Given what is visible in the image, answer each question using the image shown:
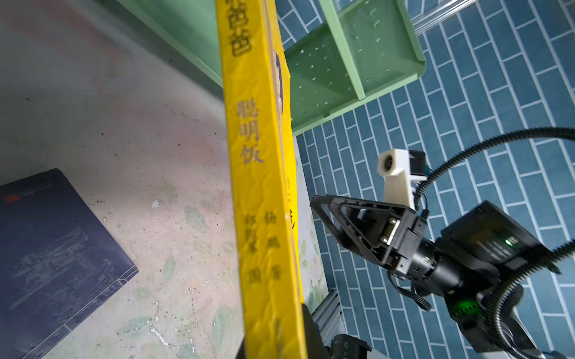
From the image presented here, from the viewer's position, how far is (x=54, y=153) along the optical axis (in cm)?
21.1

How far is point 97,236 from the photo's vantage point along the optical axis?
0.22m

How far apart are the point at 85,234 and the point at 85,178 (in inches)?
2.37

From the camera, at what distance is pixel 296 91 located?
0.42 meters

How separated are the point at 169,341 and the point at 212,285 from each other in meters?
0.09

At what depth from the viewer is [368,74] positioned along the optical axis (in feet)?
1.12

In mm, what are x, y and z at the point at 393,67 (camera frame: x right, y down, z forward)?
(181, -191, 323)

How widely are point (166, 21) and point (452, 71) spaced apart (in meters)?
0.76

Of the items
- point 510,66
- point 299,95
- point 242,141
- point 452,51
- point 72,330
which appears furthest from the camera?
point 452,51

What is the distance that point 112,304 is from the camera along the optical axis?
222 mm

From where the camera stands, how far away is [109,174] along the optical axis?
248 millimetres

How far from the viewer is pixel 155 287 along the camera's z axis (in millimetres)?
262

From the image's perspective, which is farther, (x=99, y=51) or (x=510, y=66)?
(x=510, y=66)

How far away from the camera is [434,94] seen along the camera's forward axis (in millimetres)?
620

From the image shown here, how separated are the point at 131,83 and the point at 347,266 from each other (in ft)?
2.50

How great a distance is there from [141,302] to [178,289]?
4.8cm

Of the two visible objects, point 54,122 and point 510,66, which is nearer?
point 54,122

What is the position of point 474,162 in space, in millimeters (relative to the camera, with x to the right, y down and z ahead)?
(543, -83, 562)

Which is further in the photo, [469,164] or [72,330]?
[469,164]

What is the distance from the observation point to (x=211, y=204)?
365 millimetres

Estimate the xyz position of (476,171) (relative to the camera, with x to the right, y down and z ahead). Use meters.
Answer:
(0.545, -0.059, 0.559)

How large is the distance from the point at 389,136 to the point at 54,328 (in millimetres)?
818

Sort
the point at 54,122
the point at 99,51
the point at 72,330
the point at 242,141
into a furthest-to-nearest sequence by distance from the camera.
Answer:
the point at 99,51, the point at 54,122, the point at 72,330, the point at 242,141
